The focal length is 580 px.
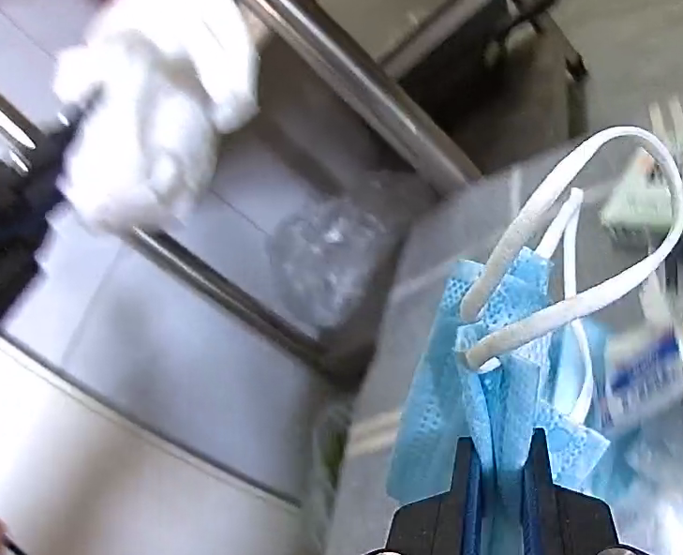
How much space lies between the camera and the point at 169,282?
684 millimetres

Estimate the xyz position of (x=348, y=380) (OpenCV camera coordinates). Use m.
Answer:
(0.008, 0.134, 0.753)

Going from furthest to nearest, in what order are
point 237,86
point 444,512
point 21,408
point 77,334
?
point 77,334
point 21,408
point 237,86
point 444,512

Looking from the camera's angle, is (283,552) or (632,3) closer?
(283,552)

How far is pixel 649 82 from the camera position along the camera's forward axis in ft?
2.417

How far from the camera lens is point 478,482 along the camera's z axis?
0.100 meters

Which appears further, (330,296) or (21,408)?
(330,296)

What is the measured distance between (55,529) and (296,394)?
35.9 centimetres

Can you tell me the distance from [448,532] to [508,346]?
0.047m

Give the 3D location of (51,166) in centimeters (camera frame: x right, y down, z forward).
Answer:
(-9.1, -3.4, 15.9)

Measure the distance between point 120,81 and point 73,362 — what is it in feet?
1.650

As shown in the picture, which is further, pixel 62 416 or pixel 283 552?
pixel 283 552

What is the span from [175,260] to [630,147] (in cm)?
50.6

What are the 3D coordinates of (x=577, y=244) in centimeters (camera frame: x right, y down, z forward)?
(13.9, -2.1, 32.1)

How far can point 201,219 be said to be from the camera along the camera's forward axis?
0.753 m

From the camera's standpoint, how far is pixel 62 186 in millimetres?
165

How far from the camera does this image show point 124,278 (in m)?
0.652

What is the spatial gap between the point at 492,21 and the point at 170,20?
28.47 inches

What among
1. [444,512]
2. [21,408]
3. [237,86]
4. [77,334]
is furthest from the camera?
[77,334]

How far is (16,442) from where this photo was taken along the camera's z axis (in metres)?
0.498

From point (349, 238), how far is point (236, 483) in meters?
0.332

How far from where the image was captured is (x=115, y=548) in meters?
0.518

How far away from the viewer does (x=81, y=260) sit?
24.62 inches
